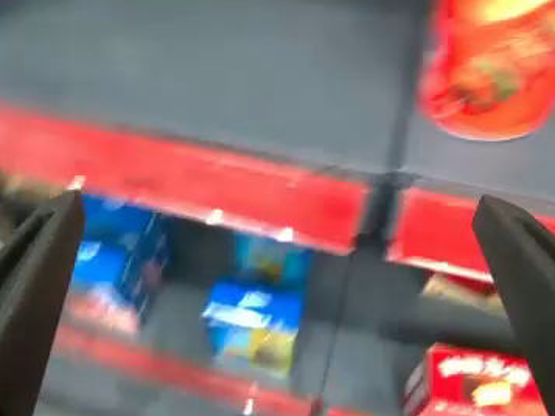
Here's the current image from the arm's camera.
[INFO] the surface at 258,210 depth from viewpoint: 0.29 m
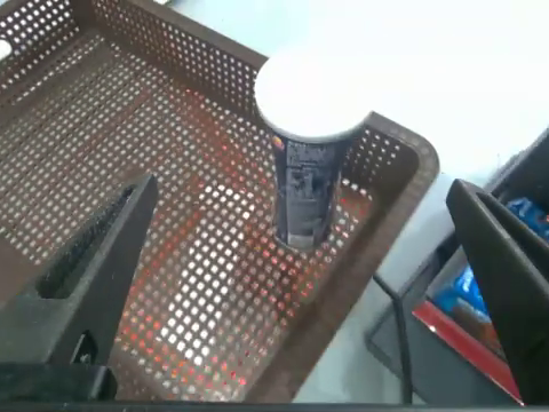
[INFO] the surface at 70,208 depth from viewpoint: 0.41 m
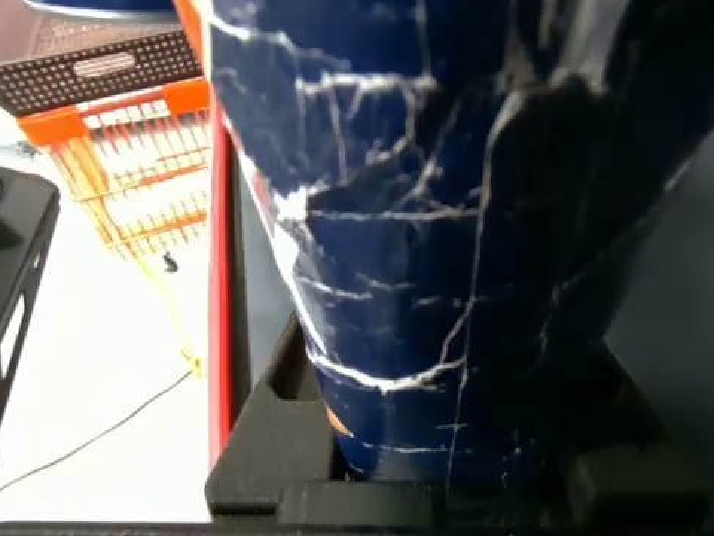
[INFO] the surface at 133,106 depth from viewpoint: 0.72 m
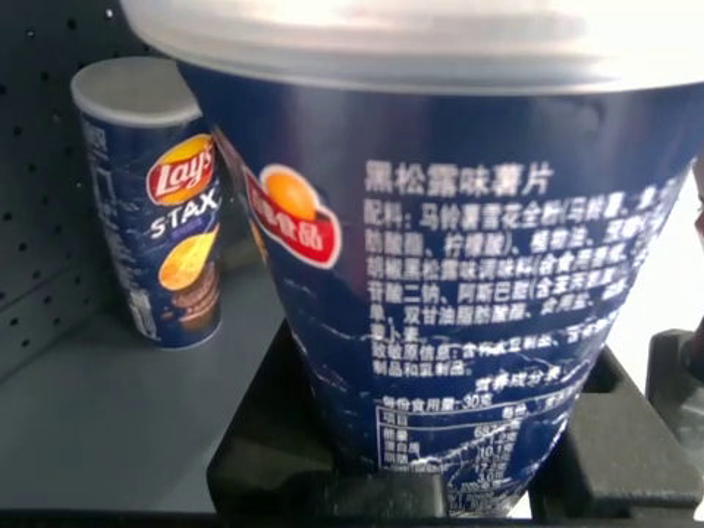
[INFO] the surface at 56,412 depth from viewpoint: 0.34 m
